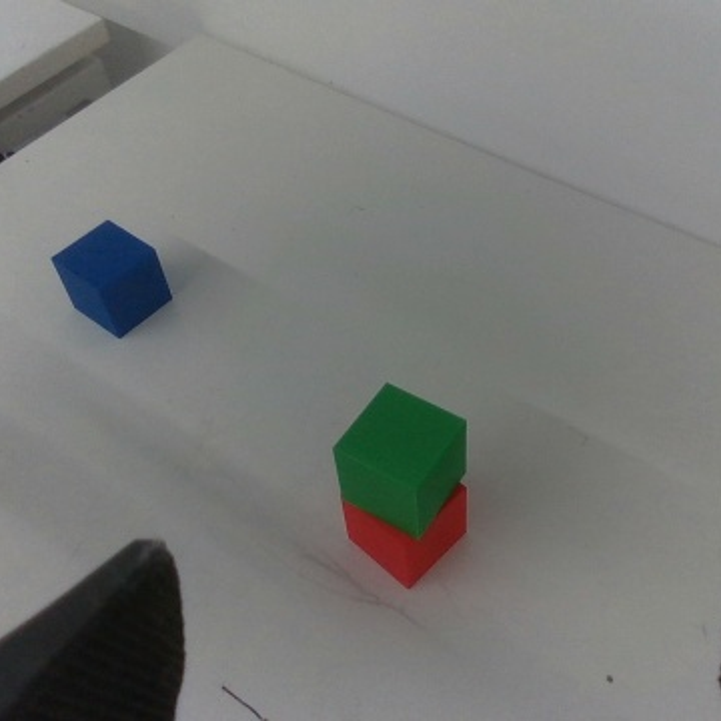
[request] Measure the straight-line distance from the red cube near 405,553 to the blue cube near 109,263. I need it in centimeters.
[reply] 28.7 cm
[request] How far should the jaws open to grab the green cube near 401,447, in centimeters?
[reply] 6.4 cm
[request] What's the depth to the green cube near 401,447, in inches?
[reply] 17.9 in
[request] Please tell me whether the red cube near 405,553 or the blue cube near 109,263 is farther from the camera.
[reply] the blue cube
